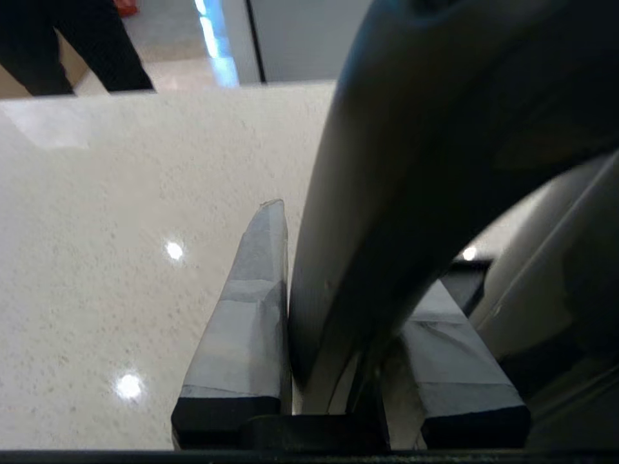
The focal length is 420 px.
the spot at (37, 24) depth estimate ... 1147 mm
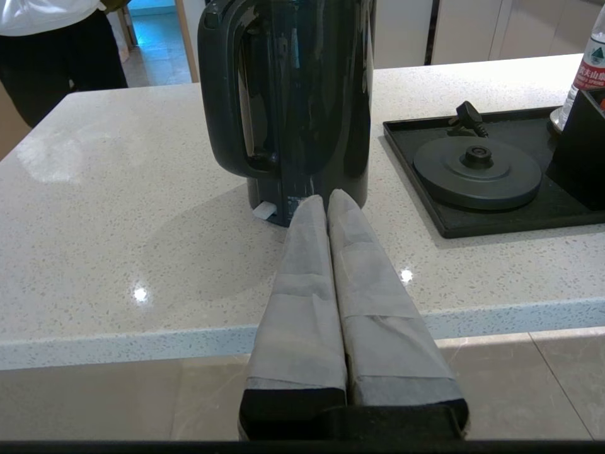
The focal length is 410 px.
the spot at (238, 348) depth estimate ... 349 mm
